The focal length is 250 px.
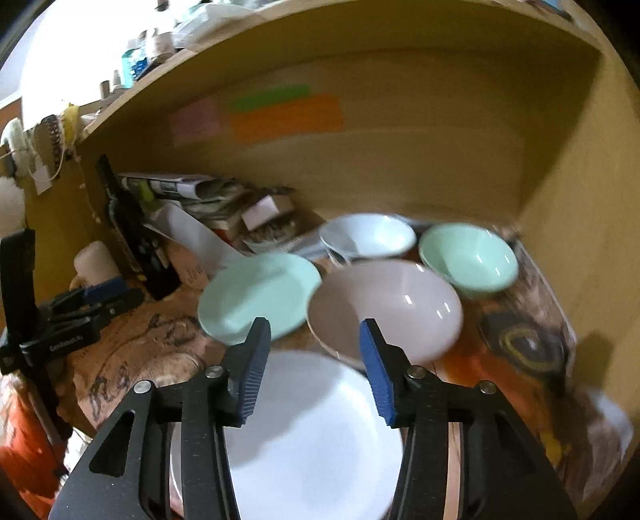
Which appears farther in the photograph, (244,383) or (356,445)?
(356,445)

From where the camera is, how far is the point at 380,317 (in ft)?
0.95

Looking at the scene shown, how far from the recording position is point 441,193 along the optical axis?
363 millimetres

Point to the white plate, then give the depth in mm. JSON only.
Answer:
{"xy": [312, 431], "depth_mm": 181}

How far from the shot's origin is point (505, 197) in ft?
1.04

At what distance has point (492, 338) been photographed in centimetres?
22.1

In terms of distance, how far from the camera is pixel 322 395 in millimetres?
204

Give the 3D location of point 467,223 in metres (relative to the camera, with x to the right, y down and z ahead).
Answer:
(0.277, -0.072, 0.373)

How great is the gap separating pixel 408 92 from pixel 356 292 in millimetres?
308

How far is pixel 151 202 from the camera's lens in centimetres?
38.1

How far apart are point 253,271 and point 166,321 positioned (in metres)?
0.17

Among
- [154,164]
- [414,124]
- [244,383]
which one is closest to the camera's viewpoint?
[244,383]

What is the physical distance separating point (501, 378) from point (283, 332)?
9.84 inches

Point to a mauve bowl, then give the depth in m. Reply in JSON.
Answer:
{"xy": [392, 308], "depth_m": 0.287}

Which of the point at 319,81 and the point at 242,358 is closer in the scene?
the point at 242,358

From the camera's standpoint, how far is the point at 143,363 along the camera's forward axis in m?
0.27

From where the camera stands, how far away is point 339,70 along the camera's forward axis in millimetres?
295

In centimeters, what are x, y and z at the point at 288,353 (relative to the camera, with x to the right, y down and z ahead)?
(-2.2, 8.5, 22.2)

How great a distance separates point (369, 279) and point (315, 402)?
158 mm

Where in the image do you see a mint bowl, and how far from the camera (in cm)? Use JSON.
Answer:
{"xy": [468, 256], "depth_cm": 32.5}
